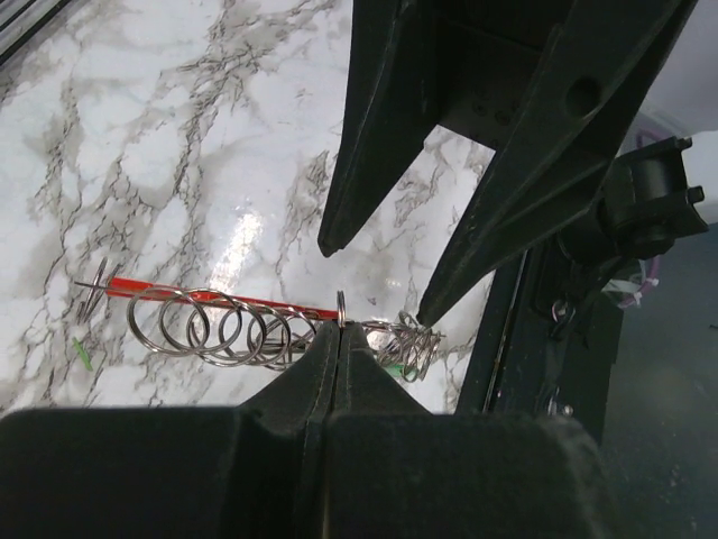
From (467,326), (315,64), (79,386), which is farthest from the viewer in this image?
(315,64)

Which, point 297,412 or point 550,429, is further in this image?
point 297,412

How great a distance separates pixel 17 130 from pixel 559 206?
1.314ft

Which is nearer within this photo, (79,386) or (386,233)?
(79,386)

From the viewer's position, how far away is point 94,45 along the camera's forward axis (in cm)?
38.5

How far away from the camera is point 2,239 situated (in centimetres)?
31.9

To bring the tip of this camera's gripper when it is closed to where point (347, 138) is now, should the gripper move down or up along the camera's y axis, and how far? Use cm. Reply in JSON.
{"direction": "up", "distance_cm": 6.5}

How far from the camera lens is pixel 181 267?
354mm

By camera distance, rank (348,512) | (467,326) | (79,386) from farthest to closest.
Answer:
(467,326) > (79,386) > (348,512)

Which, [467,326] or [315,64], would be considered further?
[315,64]

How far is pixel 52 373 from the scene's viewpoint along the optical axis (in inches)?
12.01

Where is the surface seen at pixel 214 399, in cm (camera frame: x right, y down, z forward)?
(-11.2, 9.5, 33.4)

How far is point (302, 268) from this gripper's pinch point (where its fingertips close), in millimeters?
243

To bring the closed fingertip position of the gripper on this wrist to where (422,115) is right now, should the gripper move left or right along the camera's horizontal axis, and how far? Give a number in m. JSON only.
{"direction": "right", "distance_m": 0.030}

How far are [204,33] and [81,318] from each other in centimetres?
29.2

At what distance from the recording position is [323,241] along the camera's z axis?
0.528 feet

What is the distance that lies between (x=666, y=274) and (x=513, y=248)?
0.491m

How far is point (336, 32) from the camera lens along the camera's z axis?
1.566ft

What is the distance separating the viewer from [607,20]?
0.098 meters

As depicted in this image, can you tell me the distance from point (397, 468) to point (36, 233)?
1.275 ft

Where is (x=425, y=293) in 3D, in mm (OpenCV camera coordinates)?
(21, 6, 144)

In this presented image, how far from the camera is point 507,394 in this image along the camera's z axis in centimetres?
41.8

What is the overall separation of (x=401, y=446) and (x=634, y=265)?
0.578 metres

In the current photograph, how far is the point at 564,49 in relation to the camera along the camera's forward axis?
10.5 centimetres

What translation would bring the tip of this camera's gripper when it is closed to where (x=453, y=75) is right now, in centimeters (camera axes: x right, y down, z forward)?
(4.1, -9.4, 1.5)

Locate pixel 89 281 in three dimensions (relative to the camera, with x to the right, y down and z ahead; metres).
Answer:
(-0.207, 0.005, 0.330)

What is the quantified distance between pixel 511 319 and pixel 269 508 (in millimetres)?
428
